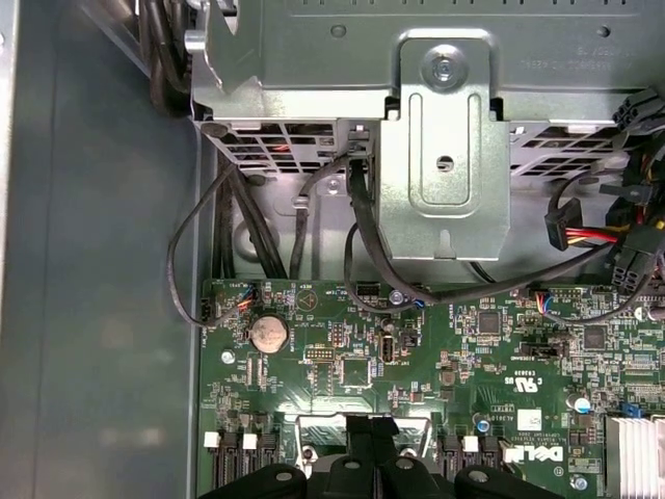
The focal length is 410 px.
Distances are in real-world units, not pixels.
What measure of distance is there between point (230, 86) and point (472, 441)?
0.648 ft

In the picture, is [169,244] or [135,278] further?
[169,244]

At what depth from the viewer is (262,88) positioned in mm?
157

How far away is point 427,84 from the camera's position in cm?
15.4

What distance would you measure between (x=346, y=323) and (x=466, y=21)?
0.15 meters

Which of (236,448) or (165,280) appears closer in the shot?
(165,280)

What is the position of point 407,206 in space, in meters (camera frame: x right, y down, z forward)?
(0.028, -0.018, 0.152)

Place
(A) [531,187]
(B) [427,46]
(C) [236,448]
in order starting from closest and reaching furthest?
1. (B) [427,46]
2. (C) [236,448]
3. (A) [531,187]

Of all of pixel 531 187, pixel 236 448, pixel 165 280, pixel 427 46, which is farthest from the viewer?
pixel 531 187

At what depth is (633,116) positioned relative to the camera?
0.14 m

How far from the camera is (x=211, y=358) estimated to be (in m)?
0.23

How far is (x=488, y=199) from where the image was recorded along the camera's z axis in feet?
0.50

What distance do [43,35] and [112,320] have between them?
0.09 meters

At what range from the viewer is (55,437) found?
0.399 feet

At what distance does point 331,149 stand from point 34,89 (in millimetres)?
117

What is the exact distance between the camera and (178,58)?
5.90 inches

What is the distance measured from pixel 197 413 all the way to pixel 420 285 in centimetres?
14.5

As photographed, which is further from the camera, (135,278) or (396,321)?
(396,321)

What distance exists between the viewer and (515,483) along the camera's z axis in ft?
0.31

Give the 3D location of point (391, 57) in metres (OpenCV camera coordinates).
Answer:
(0.023, -0.075, 0.155)

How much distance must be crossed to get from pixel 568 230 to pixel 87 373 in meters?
0.21

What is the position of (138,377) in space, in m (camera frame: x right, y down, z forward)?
(-0.081, 0.051, 0.172)

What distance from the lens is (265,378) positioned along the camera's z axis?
232 mm
